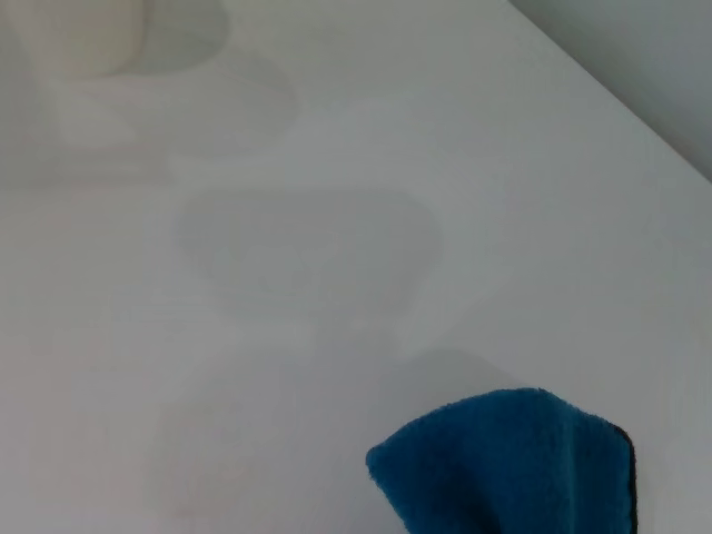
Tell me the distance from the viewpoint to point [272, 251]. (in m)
0.309 m

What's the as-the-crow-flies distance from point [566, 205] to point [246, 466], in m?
0.202 m

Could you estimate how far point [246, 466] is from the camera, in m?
0.258 m

